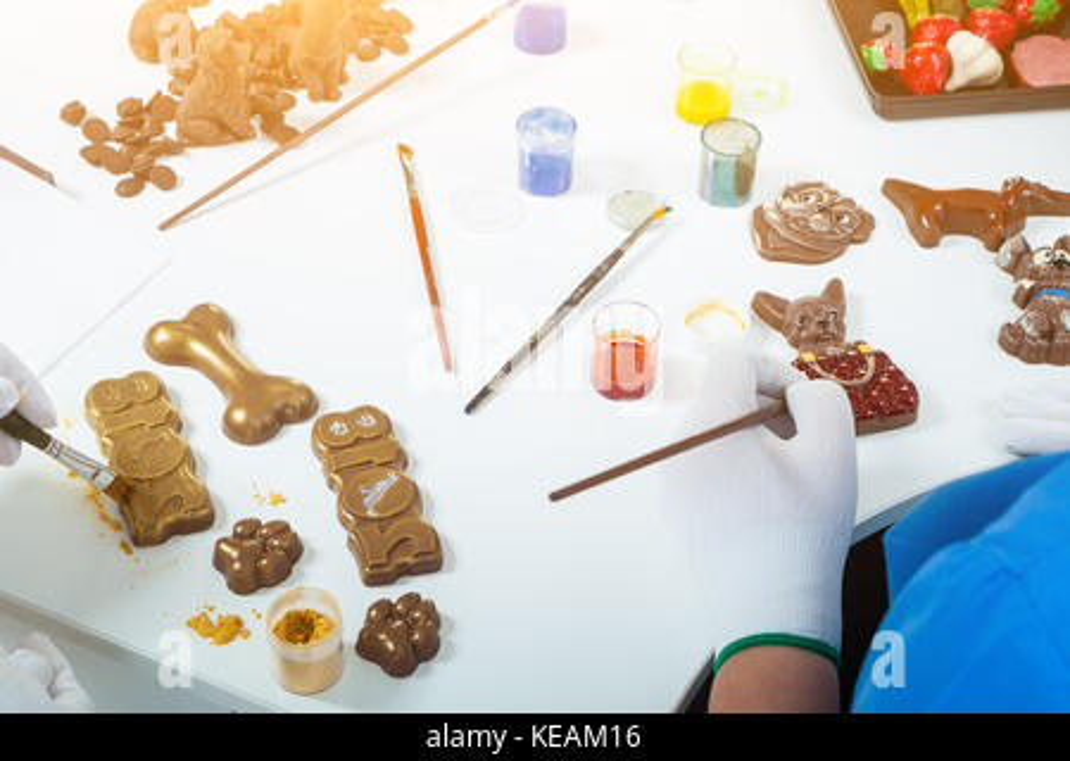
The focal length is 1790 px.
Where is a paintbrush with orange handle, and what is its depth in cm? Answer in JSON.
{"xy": [424, 250], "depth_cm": 111.3}
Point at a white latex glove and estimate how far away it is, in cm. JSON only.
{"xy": [766, 507], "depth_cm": 96.8}
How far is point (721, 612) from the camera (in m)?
0.94
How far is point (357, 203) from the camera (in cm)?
117.3
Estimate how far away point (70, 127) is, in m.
1.23
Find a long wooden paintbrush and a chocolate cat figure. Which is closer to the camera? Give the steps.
Long wooden paintbrush: at (674, 450), depth ≈ 94.3 cm
Chocolate cat figure: at (842, 357), depth ≈ 106.0 cm
Compare the depths: 94.3 < 106.0
Closer: long wooden paintbrush
